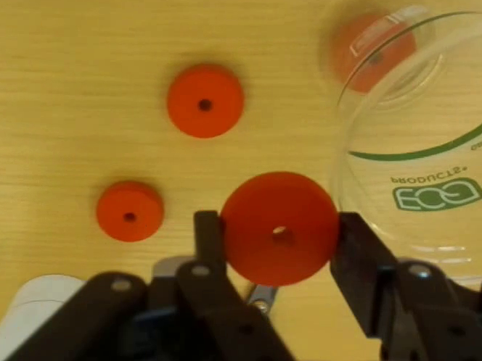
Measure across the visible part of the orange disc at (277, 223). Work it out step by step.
Physical size ≈ 3.6 cm
Edges: (259, 175), (299, 281)
Size in the image = √((299 - 259)² + (281 - 175)²) = 113 px
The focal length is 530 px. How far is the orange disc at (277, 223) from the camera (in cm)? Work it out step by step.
Depth = focal length · physical size / size in the image = 530 · 3.6 / 113 = 16.9 cm
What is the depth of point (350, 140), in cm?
27.8
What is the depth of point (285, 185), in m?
0.158
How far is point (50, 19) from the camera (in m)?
0.244
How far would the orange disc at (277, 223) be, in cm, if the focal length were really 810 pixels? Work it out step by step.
Depth = focal length · physical size / size in the image = 810 · 3.6 / 113 = 25.8 cm
